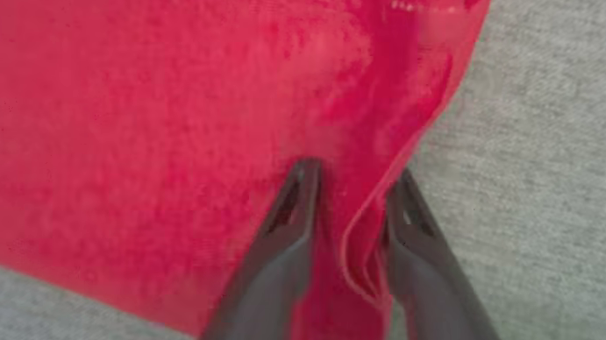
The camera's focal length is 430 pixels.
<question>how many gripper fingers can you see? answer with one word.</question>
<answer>two</answer>
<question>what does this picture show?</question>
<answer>a close-up of a gripper's two dark fingers at a fold in some red fabric lying on a grey surface.</answer>
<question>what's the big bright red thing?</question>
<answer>it's a piece of red fabric, maybe a garment or a cloth.</answer>
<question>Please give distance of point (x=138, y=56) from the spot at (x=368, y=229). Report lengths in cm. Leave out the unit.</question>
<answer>6.4</answer>
